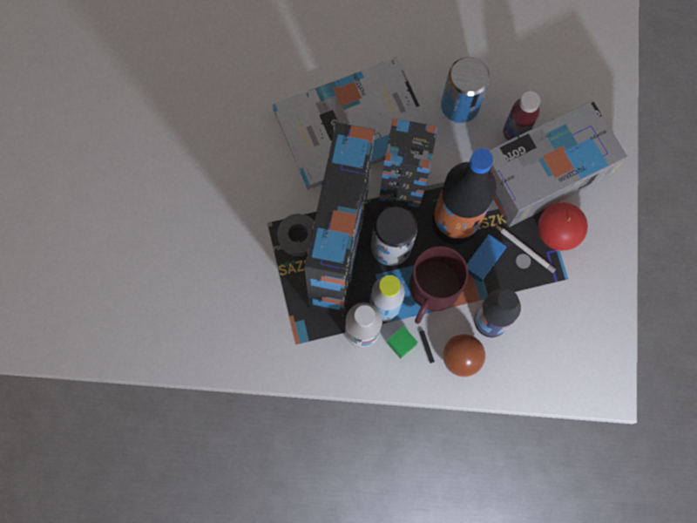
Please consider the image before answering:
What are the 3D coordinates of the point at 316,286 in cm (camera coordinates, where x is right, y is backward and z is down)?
(-4.5, -140.0, 3.5)

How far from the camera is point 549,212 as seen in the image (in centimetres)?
156.0

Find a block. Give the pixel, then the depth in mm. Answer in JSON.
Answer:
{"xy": [402, 342], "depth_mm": 1532}

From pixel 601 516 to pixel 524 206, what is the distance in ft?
3.232

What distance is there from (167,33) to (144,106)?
0.456 feet

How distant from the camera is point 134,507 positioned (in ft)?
7.195

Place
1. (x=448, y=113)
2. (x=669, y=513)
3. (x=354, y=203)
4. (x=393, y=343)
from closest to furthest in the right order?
1. (x=354, y=203)
2. (x=393, y=343)
3. (x=448, y=113)
4. (x=669, y=513)

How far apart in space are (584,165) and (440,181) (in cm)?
23.5

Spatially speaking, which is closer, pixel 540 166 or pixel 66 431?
pixel 540 166

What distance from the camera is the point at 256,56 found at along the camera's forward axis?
5.521 ft

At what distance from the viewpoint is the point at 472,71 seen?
1.549m

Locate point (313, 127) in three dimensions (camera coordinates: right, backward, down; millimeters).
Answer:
(-58, -1633, -221)

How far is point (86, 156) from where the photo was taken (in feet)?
5.361

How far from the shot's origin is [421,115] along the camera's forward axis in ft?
5.383

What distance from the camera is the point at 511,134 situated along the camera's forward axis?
1.622 meters

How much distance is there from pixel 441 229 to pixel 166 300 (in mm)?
452

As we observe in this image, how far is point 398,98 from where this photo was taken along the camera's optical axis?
64.86 inches

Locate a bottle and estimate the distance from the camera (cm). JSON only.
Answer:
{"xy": [388, 296], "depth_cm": 143.6}

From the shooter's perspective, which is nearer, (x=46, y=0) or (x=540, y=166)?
(x=540, y=166)
